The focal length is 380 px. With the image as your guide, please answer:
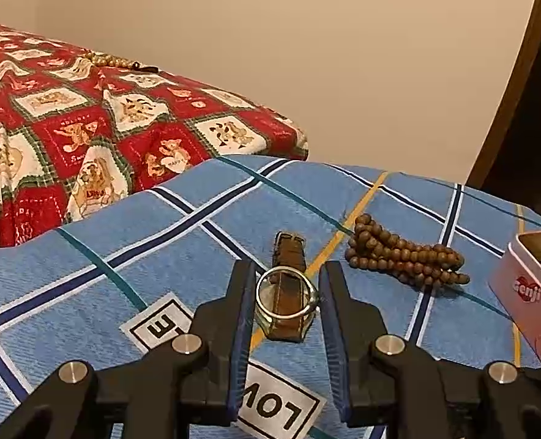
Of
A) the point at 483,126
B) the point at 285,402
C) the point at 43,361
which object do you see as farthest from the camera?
the point at 483,126

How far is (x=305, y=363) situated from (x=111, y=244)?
12.3cm

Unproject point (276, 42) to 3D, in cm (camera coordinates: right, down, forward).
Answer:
(2.1, -65.4, 129.0)

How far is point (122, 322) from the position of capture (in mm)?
167

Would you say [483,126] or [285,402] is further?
[483,126]

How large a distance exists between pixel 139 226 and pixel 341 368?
0.576 feet

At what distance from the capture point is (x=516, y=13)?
0.915 m

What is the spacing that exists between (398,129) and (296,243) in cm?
117.8

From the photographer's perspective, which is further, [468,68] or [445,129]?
[445,129]

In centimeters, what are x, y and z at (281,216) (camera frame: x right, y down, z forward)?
(0.8, -0.2, 27.8)

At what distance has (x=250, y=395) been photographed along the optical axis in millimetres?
164

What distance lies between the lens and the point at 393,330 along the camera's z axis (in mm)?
218

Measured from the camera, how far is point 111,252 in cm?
19.5

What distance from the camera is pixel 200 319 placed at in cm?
9.8

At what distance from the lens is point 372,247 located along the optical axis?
252mm

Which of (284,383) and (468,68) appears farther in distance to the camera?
(468,68)

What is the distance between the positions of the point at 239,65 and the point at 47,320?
1402 millimetres

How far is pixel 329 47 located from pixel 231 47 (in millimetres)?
395

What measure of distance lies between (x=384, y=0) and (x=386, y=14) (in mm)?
51

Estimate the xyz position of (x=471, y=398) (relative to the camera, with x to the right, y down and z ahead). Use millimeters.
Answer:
(41, 39, 65)

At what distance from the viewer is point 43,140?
0.956 ft

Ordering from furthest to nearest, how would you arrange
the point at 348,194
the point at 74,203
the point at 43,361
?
the point at 348,194, the point at 74,203, the point at 43,361

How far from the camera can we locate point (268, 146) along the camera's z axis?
1.437 ft
